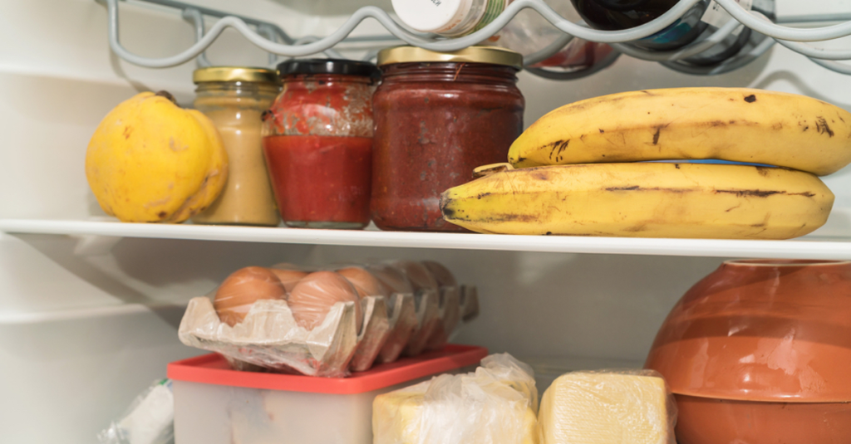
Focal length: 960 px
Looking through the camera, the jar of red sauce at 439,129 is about 562 mm away.
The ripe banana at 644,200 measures 36 mm across.
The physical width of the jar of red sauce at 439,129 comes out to 85 mm.
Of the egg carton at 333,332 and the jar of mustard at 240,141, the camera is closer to the egg carton.
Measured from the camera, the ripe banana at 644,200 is 474 mm away.
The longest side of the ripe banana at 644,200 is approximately 194 mm.
